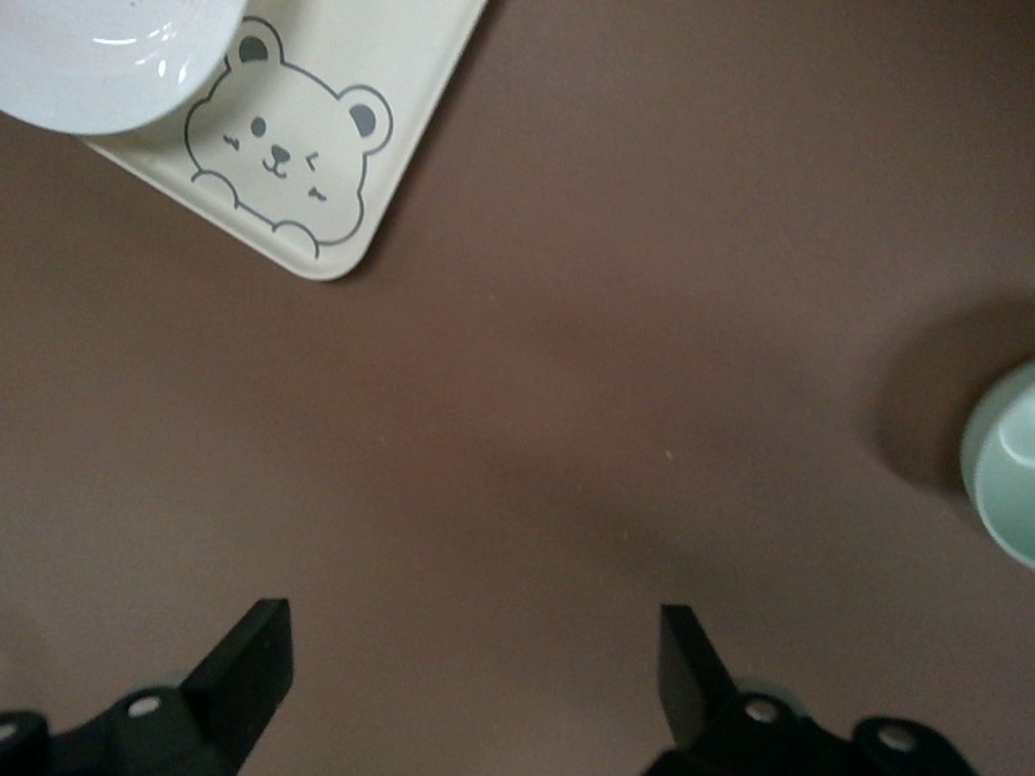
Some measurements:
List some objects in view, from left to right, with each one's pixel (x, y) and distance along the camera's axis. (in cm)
- white bowl: [75, 67]; 35.8 cm
- white bear tray: [299, 146]; 35.2 cm

